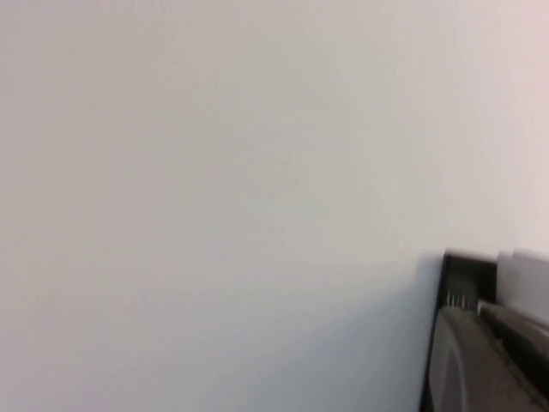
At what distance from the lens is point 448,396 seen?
0.10 metres

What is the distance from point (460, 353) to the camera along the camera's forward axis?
95 millimetres

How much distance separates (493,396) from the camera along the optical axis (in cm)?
7.7

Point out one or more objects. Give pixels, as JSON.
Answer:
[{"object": "book holder", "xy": [467, 275]}]

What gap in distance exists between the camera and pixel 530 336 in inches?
3.81

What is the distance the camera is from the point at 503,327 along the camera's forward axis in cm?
10.1

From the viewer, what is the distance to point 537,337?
9.6cm
